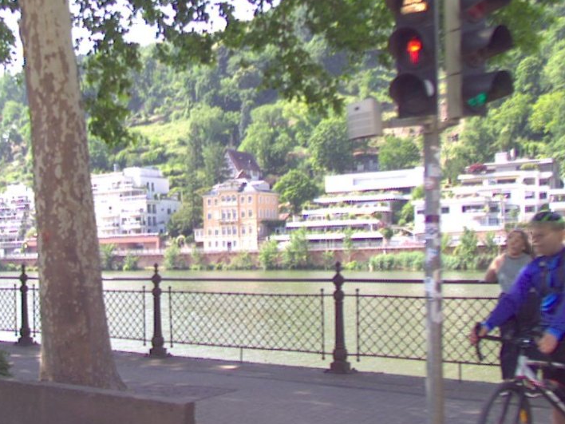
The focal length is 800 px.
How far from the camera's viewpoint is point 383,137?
5.47 m

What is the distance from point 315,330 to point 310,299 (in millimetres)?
359

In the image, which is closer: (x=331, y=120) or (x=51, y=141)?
(x=51, y=141)

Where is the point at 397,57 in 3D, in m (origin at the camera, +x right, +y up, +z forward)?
(0.69, 0.93, 5.30)

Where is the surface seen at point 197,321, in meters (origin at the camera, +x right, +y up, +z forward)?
(-1.15, -1.44, 10.82)

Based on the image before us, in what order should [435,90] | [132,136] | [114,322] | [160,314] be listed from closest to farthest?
[435,90], [114,322], [160,314], [132,136]

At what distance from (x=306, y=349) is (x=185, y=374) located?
5.05ft

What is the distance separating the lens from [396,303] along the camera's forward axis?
9.48m

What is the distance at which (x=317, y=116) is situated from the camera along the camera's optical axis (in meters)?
11.8

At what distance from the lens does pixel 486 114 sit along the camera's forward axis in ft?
18.1

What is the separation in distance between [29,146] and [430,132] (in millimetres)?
4222

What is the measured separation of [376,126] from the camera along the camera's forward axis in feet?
17.5

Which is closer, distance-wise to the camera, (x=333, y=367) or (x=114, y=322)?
(x=114, y=322)

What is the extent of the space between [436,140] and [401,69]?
533mm

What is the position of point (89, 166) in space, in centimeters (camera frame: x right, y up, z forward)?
(-196, 47, 802)

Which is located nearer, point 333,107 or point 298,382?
point 298,382

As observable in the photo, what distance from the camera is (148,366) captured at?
416 inches

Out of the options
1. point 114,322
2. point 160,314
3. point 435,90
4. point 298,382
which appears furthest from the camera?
point 160,314

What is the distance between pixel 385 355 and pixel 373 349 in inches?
6.4

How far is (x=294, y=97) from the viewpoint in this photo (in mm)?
11535

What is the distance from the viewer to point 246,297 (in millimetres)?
10545

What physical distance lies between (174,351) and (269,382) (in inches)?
79.6

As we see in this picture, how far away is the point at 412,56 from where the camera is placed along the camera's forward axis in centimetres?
524
